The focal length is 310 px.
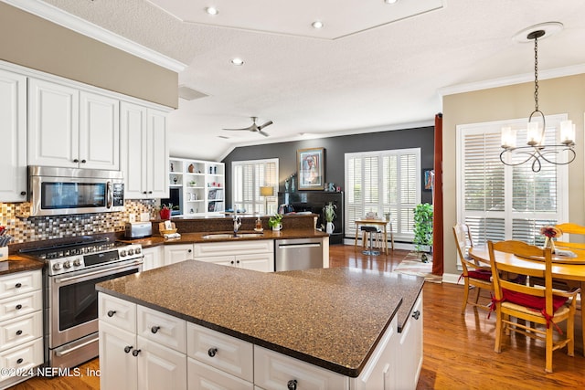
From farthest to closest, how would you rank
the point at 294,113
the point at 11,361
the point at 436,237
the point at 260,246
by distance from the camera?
1. the point at 294,113
2. the point at 436,237
3. the point at 260,246
4. the point at 11,361

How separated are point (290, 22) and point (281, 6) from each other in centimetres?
26

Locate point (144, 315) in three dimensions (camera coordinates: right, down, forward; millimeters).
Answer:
(-671, 549, 1388)

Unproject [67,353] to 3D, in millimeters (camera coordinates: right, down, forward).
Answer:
(-1785, 1260, 2418)

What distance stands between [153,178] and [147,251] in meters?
0.86

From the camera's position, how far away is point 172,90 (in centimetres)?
356

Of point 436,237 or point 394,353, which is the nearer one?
point 394,353

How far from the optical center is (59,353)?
238cm

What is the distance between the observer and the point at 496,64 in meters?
3.58

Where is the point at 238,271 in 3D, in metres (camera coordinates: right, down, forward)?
(-0.33, 0.46, 1.85)

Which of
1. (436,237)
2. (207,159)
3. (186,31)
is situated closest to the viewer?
(186,31)

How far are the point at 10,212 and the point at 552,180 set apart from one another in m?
5.77

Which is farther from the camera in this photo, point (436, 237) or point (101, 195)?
point (436, 237)

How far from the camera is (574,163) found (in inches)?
146

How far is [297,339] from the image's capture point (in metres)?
0.99

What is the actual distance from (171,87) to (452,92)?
3832 millimetres

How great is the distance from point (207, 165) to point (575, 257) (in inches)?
346

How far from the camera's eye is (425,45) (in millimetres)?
3102

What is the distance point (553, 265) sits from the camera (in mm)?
2605

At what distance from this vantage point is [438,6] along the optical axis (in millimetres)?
2436

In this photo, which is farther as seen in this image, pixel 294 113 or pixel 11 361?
pixel 294 113

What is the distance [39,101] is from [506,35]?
4.21m

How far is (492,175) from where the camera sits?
4.17 m
